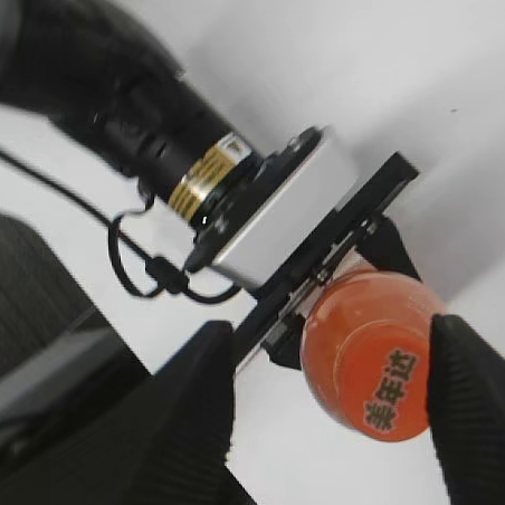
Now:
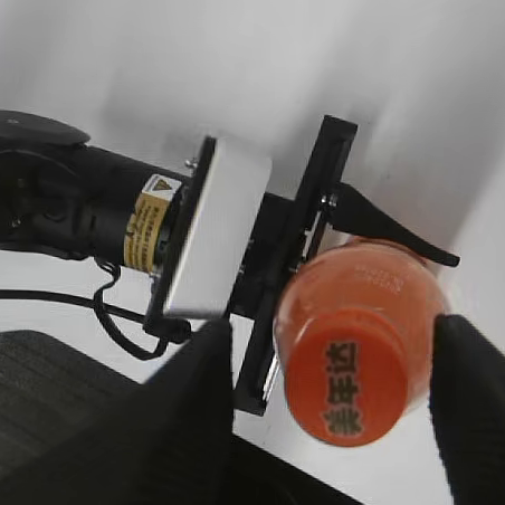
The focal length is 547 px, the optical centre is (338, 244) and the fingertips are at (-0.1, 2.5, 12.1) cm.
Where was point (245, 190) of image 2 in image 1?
[326, 191]
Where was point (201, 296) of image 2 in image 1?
[249, 264]
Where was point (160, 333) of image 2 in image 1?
[163, 279]
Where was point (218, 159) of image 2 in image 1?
[319, 153]
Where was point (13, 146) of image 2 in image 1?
[135, 52]
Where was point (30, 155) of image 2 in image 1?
[141, 66]
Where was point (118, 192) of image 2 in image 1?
[196, 136]
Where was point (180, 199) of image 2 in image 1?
[255, 169]
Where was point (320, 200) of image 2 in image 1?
[359, 223]
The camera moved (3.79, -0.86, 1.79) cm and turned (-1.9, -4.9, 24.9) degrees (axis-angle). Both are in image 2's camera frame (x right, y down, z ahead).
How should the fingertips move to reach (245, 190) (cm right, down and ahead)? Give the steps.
In image 1: (326, 191)
Lens distortion: small
Without the rotation = (326, 191) rotated by (1.9, 4.9, -24.9) degrees = (346, 173)
Shift in x = 346 - 245 = 101 px
Pixels from centre = 346 - 338 = 8 px
Depth = (focal length * move right - pixels from centre * move ahead) / shift = (547 * 3.79 - 8 * 1.79) / 101 = (2073.13 - 14.32) / 101 = 2058.81 / 101 = 20.4 cm
Right of the camera = (x - centre x) * depth / focal length = (245 - 338) * 20.4 / 547 = -3.5 cm
Down from the camera = (y - centre y) * depth / focal length = (190 - 244) * 20.4 / 547 = -2.0 cm
From the fingertips = (right, down, depth) - fingertips = (-3.5, -2.0, 20.4) - (-0.1, 2.5, 12.1) = (-3.4, -4.5, 8.3) cm
Between the fingers? no
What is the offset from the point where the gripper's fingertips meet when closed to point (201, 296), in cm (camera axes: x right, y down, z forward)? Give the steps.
In image 1: (249, 264)
Lens distortion: small
Without the rotation = (249, 264) rotated by (1.9, 4.9, -24.9) degrees = (308, 272)
Shift in x = 308 - 201 = 107 px
Pixels from centre = 308 - 338 = -30 px
Depth = (focal length * move right - pixels from centre * move ahead) / shift = (547 * 3.79 - (-30) * 1.79) / 107 = (2073.13 - (-53.7)) / 107 = 2126.83 / 107 = 19.9 cm
Right of the camera = (x - centre x) * depth / focal length = (201 - 338) * 19.9 / 547 = -5.0 cm
Down from the camera = (y - centre y) * depth / focal length = (296 - 244) * 19.9 / 547 = 1.9 cm
From the fingertips = (right, down, depth) - fingertips = (-5.0, 1.9, 19.9) - (-0.1, 2.5, 12.1) = (-4.9, -0.6, 7.8) cm
Between the fingers? no
